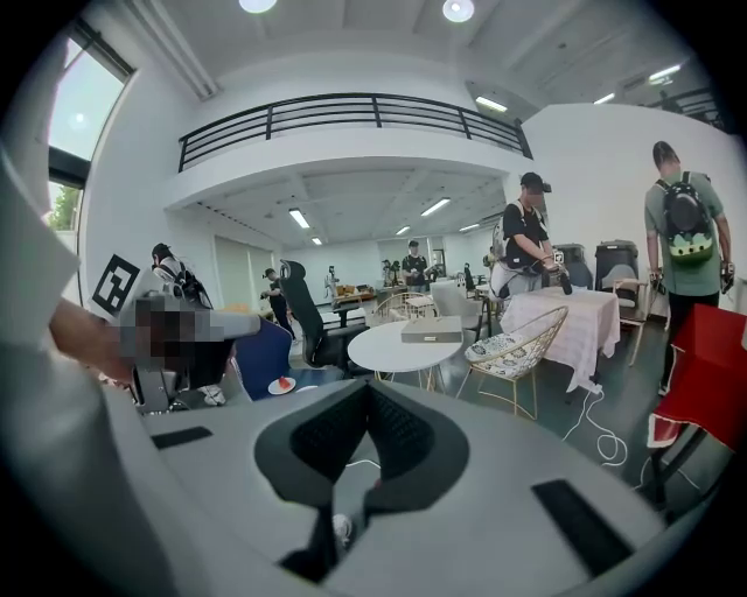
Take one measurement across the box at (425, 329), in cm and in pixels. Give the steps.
Real size: about 23.6 cm
Edges: (403, 329), (462, 329)
Apparent size = 462 - 403 = 59 px
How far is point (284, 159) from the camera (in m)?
1.66
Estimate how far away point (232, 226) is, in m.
3.32
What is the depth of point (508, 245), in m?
1.30
